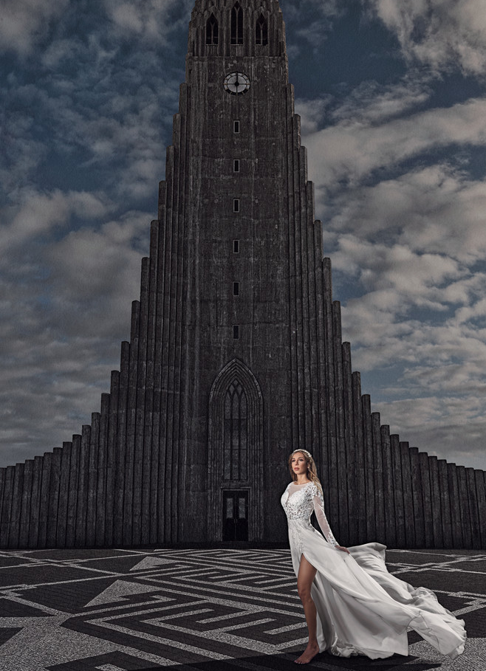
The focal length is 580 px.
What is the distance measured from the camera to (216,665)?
7.18 metres

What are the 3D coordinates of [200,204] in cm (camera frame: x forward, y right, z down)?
(3180, -236, -728)

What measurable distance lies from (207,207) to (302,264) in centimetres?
623

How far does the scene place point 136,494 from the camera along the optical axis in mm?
27908

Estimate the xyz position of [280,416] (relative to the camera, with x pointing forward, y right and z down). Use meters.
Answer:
(29.46, 1.88, 4.08)

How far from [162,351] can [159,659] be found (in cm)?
2248

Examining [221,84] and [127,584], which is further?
[221,84]

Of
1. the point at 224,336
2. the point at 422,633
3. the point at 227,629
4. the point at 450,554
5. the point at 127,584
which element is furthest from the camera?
the point at 224,336

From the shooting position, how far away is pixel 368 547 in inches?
343

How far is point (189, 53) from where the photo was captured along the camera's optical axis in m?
34.2

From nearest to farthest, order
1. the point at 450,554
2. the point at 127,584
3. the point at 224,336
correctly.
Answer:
the point at 127,584 < the point at 450,554 < the point at 224,336

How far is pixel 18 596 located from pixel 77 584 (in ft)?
6.89

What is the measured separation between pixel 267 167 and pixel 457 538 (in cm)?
2150

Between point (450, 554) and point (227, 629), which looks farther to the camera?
point (450, 554)

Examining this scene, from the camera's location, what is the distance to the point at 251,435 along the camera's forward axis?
29354mm

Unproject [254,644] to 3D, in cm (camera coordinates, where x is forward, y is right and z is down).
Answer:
(824, 16, 430)

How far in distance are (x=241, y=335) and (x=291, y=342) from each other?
2606mm

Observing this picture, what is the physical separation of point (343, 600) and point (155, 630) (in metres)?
3.33

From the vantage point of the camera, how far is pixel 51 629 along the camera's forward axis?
30.2ft

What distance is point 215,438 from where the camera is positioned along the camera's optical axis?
29260 millimetres

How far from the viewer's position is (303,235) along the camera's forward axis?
31.1 metres

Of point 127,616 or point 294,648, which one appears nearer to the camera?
point 294,648

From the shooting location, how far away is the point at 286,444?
29.2 m
